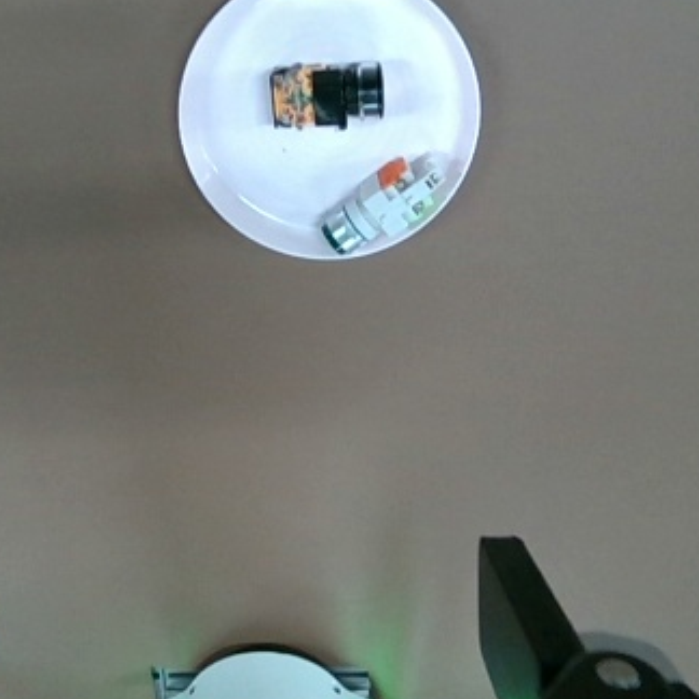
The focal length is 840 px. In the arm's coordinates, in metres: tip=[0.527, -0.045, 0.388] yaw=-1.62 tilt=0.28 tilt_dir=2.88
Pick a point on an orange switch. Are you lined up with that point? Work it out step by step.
Orange switch: at (324, 93)
Going straight down, the gripper lands at: (299, 121)
Offset right in the image: about 0.015 m
Offset up in the image: about 0.017 m
Image right, in the arm's axes = (cos(yaw), sin(yaw)) = (cos(-1.62), sin(-1.62)) = (-0.049, -0.999)
Image up, in the arm's axes = (-sin(yaw), cos(yaw)) = (0.999, -0.049)
Move = offset right * image right + offset up * image up = 0.015 * (-0.049, -0.999) + 0.017 * (0.999, -0.049) = (0.016, -0.016) m
Target = tip + move = (0.527, -0.045) + (0.016, -0.016) = (0.543, -0.061) m
Length of the move = sqrt(0.016^2 + (-0.016)^2) = 0.023 m
Lined up (within 0.02 m)? 0.023 >= 0.02, so no
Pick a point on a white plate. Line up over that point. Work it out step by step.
White plate: at (236, 173)
Going straight down, the gripper lands at: (299, 121)
Offset right in the image: about -0.042 m
Offset up in the image: about -0.040 m
Image right, in the arm's axes = (cos(yaw), sin(yaw)) = (cos(-1.62), sin(-1.62)) = (-0.049, -0.999)
Image up, in the arm's axes = (-sin(yaw), cos(yaw)) = (0.999, -0.049)
Move = offset right * image right + offset up * image up = -0.042 * (-0.049, -0.999) + (-0.040) * (0.999, -0.049) = (-0.038, 0.044) m
Target = tip + move = (0.527, -0.045) + (-0.038, 0.044) = (0.489, -0.001) m
Length of the move = sqrt((-0.038)^2 + 0.044^2) = 0.058 m
Lined up before the move (within 0.02 m)? 0.058 >= 0.02, so no
